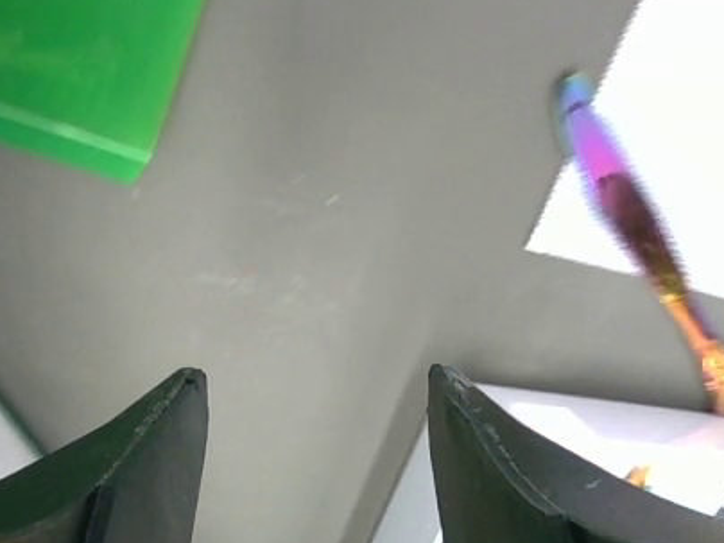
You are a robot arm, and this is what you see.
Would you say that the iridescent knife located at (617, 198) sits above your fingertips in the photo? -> Yep.
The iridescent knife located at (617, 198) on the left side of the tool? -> nope
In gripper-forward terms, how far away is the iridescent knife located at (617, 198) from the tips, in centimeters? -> Approximately 12.7 centimeters.
